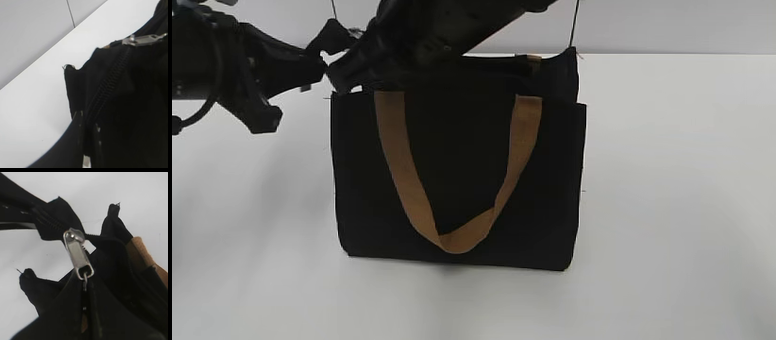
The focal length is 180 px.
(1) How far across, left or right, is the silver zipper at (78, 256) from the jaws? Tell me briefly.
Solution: Approximately 0.2 inches to the left.
